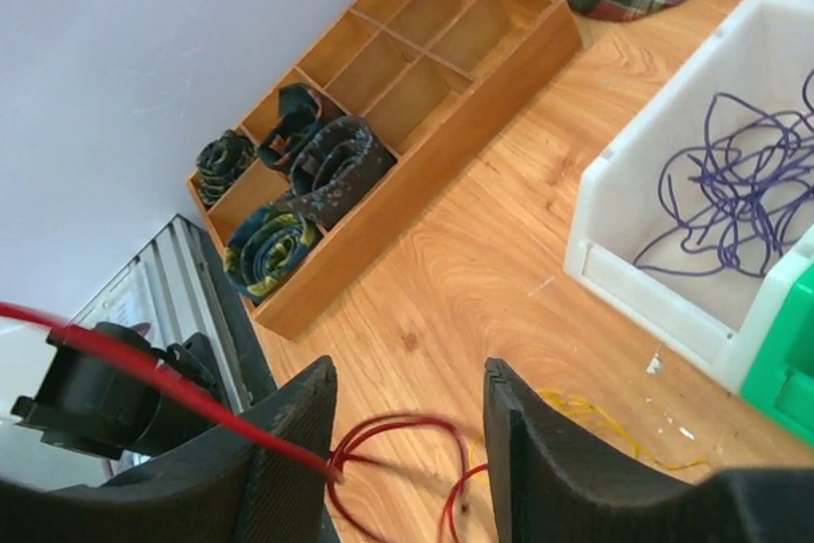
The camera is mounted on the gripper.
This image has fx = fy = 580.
The white bin near column 787, row 27 is positioned to the gripper's right.
Projected onto the approach axis, the distance from the fingertips to the white bin near column 787, row 27 comes to 0.222 meters.
